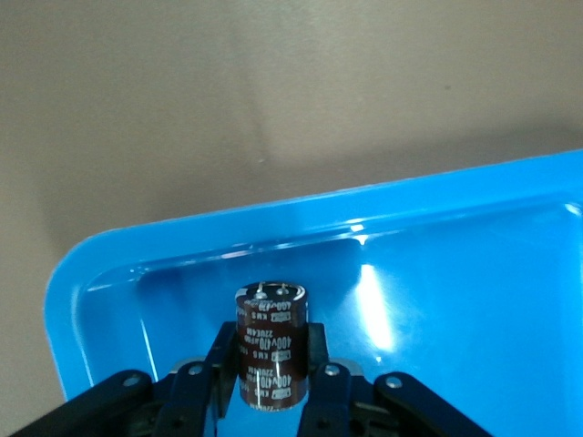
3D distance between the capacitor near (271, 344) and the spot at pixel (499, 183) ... 105 mm
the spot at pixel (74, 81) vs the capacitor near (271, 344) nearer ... the capacitor near (271, 344)
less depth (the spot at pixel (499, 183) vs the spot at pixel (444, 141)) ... the spot at pixel (499, 183)
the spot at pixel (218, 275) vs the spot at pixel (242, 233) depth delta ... 33 mm
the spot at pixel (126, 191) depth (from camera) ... 162 mm
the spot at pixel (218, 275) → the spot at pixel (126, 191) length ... 57 mm
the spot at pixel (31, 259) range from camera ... 166 mm
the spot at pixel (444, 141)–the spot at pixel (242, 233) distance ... 102 mm
